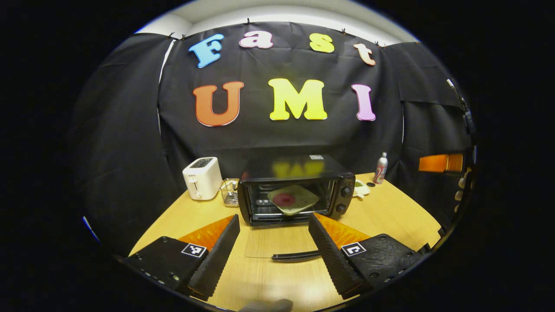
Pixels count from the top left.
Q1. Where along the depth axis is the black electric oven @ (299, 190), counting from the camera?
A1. 47.0cm

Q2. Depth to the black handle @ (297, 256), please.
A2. 25.6cm

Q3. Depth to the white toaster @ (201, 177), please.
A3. 46.9cm

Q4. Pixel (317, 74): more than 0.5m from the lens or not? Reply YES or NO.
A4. YES

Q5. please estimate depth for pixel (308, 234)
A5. 34.1cm

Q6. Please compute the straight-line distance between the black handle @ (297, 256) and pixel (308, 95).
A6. 81.4cm

